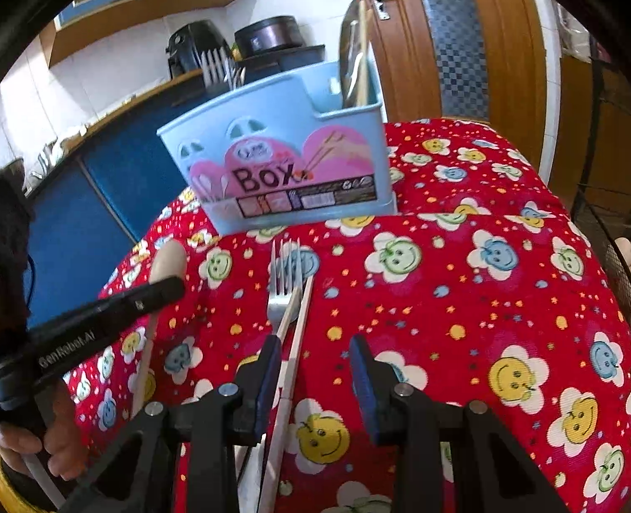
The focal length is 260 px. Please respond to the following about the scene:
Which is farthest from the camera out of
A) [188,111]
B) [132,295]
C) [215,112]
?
[188,111]

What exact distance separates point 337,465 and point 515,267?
163mm

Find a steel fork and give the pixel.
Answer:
(284, 280)

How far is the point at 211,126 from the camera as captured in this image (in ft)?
0.55

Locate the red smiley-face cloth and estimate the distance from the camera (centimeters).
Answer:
[458, 301], 13.6 centimeters

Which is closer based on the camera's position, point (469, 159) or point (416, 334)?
point (416, 334)

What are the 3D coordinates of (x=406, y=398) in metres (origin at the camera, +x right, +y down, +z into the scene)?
(0.030, 0.046, 0.070)

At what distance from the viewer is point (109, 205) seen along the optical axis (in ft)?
1.55

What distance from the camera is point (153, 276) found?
0.494 feet

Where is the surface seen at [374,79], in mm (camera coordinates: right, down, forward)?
(45, -138, 158)

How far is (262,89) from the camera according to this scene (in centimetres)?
14.3

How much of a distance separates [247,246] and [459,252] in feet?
0.55

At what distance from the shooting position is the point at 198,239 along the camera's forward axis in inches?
11.46

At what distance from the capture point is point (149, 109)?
0.48 metres

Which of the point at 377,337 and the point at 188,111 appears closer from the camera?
the point at 377,337

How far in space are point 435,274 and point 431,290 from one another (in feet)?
0.04

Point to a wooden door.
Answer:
(470, 51)

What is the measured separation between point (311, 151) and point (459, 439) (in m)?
0.19

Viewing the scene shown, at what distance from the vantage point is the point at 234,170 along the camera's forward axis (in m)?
0.19

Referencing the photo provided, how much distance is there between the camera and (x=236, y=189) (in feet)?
0.69
